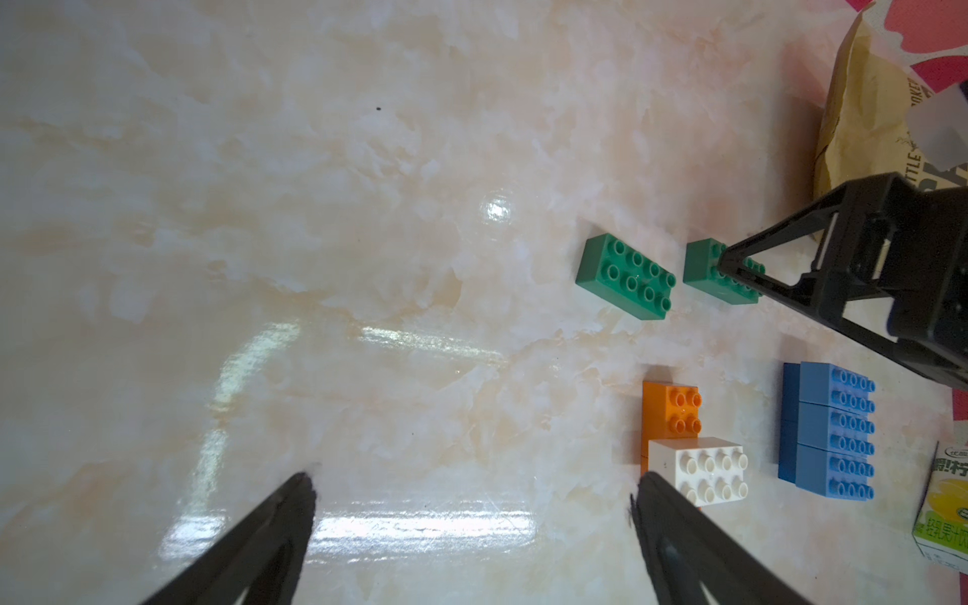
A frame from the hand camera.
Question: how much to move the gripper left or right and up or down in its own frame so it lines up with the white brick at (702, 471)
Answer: right 135 mm, then down 92 mm

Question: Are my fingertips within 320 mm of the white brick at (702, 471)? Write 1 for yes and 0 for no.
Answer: 1

